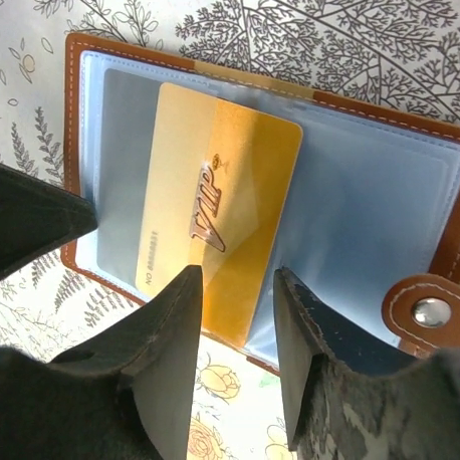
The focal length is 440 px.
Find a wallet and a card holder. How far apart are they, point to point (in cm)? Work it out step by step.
Wallet: at (362, 184), depth ≈ 12.9 cm
Card holder: at (400, 174), depth ≈ 12.3 cm
Difference across the image ≈ 1.0 cm
Depth difference = 12.9 - 12.3 = 0.6 cm
Total distance = √(difference across the image² + depth difference²) = √(1.0² + 0.6²) = 1.2 cm
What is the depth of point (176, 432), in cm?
9.5
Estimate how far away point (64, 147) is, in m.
0.184
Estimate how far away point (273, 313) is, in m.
0.154
